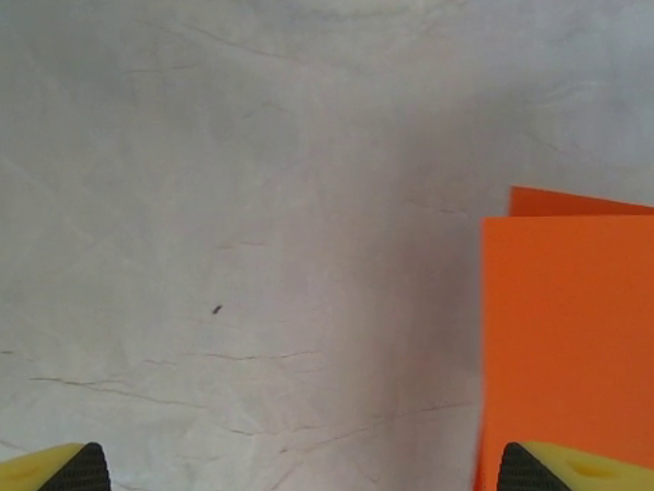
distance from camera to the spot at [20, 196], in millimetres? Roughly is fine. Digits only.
122

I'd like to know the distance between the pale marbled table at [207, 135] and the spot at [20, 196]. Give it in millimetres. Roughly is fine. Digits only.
51

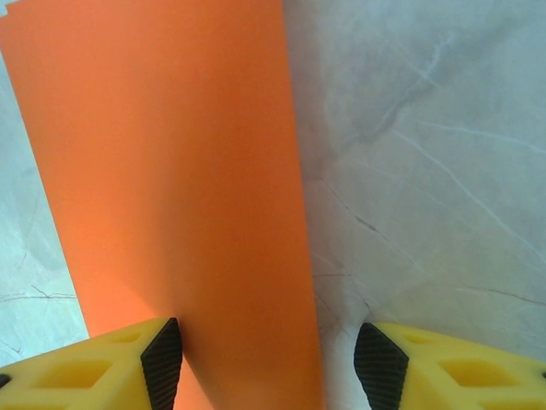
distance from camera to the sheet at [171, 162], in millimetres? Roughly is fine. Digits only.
86

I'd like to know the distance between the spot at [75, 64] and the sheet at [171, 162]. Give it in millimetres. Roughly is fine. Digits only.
36

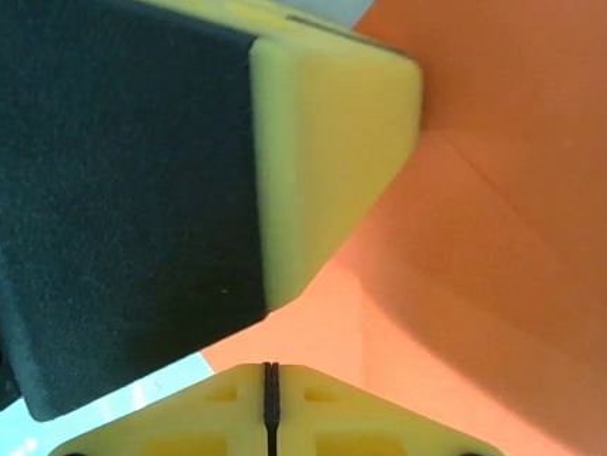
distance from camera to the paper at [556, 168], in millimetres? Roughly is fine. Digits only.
85

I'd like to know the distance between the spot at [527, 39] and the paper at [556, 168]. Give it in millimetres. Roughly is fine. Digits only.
20

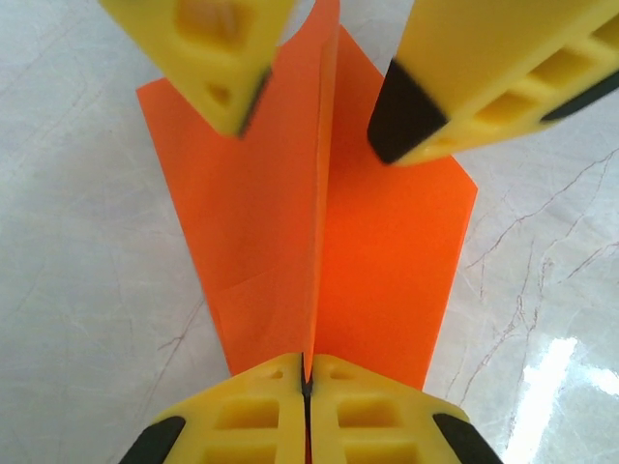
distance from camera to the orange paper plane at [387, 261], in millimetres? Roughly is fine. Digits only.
126

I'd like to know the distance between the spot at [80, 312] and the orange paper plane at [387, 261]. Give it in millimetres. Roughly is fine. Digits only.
100

